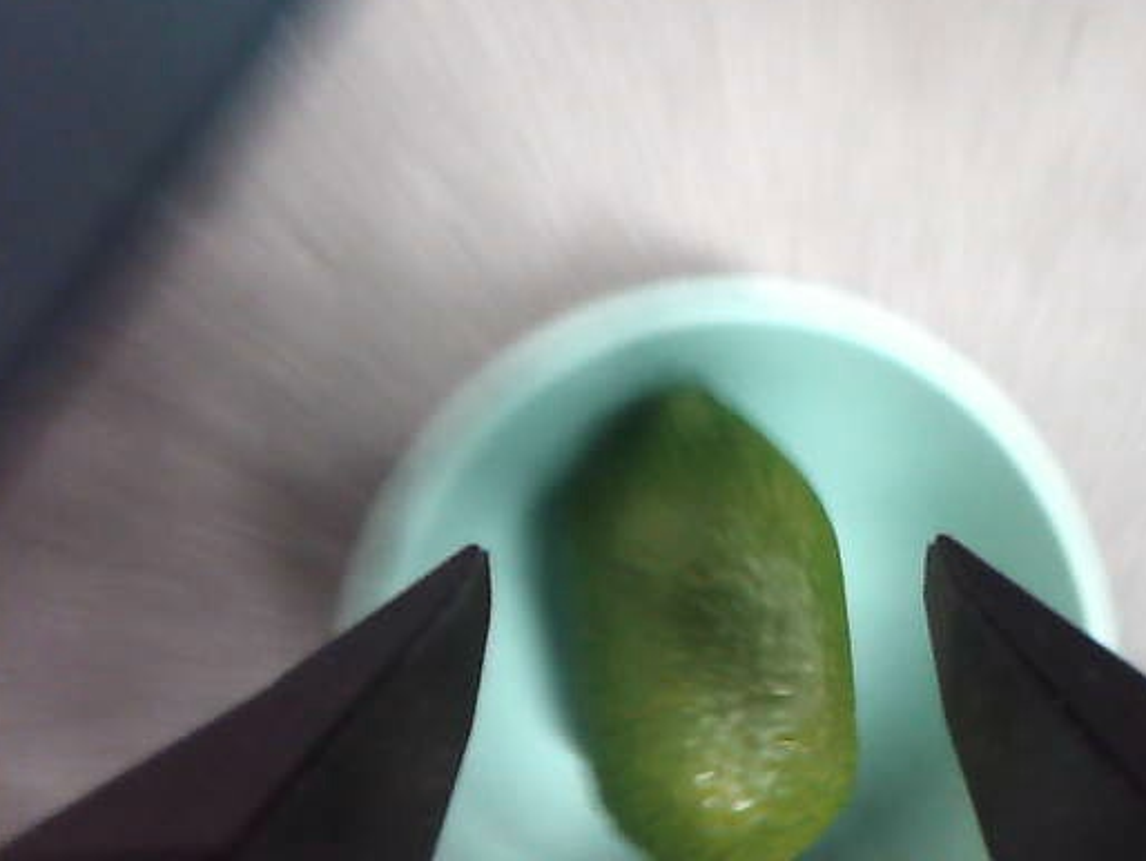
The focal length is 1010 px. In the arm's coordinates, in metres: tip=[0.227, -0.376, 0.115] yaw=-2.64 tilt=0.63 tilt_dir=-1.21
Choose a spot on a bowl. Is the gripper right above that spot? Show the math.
Bowl: at (910, 449)
Where the gripper would land: (692, 580)
Error right in the image ≈ 0.042 m
Error up in the image ≈ 0.024 m
Image right, in the arm's axes = (cos(yaw), sin(yaw)) = (cos(-2.64), sin(-2.64)) = (-0.877, -0.481)
Image up, in the arm's axes = (-sin(yaw), cos(yaw)) = (0.481, -0.877)
Move = error right × image right + error up × image up = 0.042 × (-0.877, -0.481) + 0.024 × (0.481, -0.877) = (-0.025, -0.041) m
New position = tip + move = (0.227, -0.376) + (-0.025, -0.041) = (0.202, -0.417) m
Length of the move = √((-0.025)² + (-0.041)²) = 0.048 m
Lined up (within 0.02 m)? 0.048 ≥ 0.02, so no
